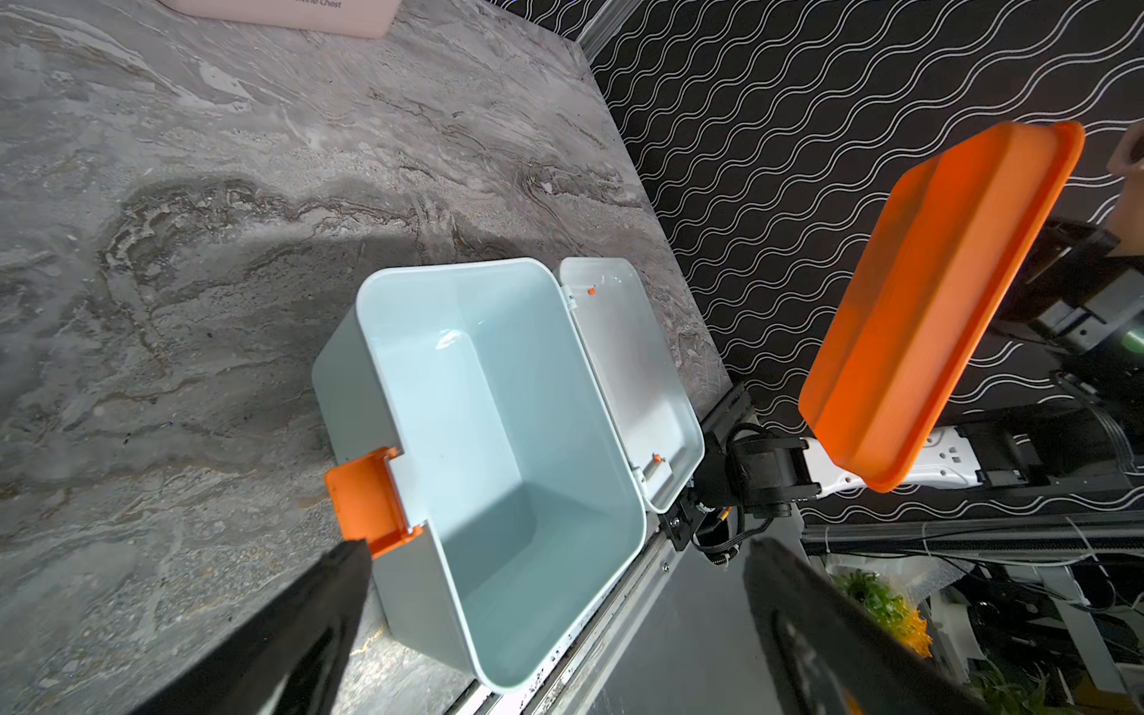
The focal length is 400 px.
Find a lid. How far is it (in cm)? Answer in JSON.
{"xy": [967, 204], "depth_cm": 22.9}
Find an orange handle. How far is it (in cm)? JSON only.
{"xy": [359, 482], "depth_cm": 19.4}
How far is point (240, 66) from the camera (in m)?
0.331
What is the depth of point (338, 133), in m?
0.372
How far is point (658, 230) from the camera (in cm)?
75.7
